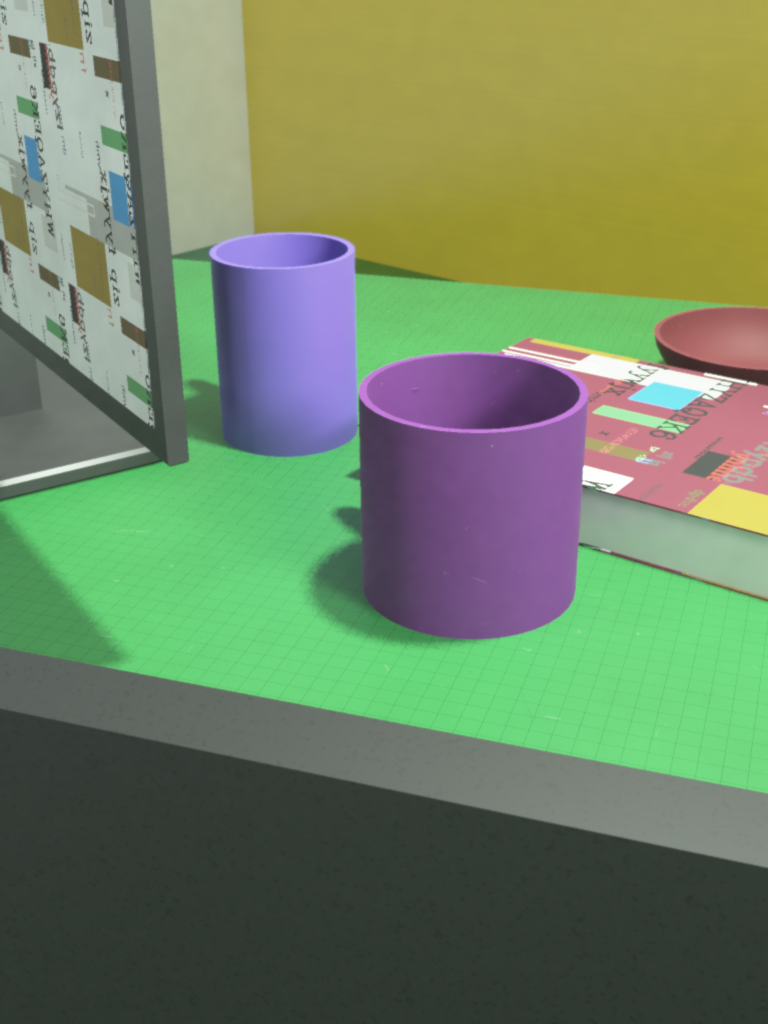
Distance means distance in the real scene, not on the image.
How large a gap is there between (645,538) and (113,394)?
0.226 metres

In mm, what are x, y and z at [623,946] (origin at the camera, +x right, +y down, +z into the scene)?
(43, 79, 228)

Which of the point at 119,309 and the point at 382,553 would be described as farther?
the point at 382,553

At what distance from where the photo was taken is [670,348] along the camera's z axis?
2.260 ft

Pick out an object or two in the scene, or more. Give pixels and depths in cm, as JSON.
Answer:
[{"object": "mug", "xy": [471, 493], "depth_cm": 45.5}]

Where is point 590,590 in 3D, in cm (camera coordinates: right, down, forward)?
(8.4, 3.2, 51.5)

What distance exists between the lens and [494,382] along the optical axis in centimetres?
52.4

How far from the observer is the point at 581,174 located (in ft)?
12.758

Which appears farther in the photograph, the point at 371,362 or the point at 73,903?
the point at 371,362

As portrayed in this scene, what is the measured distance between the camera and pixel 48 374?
72.6 cm

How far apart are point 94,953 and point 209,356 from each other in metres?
0.543

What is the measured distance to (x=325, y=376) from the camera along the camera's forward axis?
62.9 centimetres

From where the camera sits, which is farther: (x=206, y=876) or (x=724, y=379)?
(x=724, y=379)

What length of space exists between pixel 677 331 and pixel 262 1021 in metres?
0.557

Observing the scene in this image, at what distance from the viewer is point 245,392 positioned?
2.070 feet

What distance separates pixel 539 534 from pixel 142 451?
0.241 metres

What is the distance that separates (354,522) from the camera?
57.3 centimetres

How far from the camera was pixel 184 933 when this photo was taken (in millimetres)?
265
